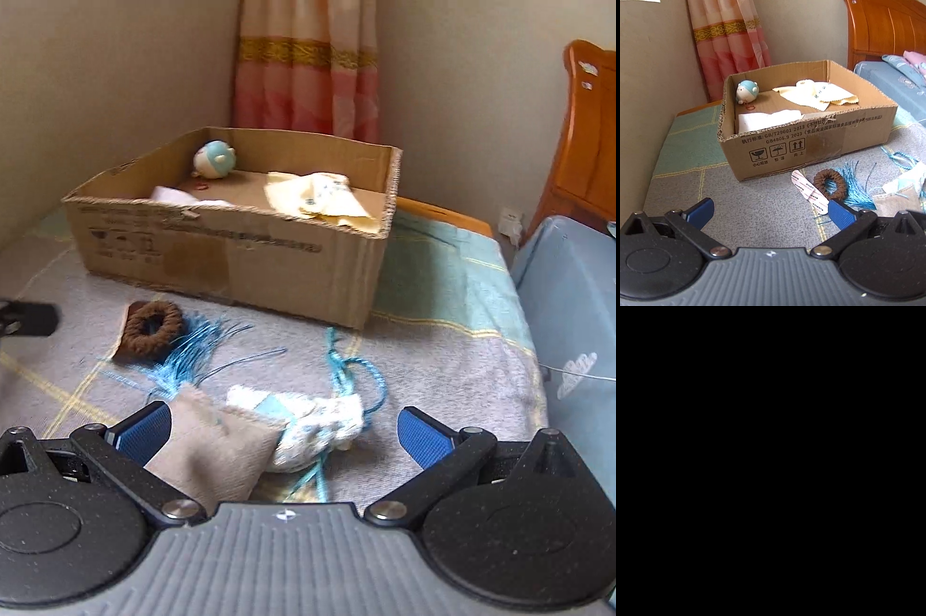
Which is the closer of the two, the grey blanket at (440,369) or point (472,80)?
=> The grey blanket at (440,369)
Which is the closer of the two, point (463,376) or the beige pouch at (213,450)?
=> The beige pouch at (213,450)
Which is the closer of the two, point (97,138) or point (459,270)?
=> Point (459,270)
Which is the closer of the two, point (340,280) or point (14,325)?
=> Point (14,325)
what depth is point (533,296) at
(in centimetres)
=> 86.0 centimeters
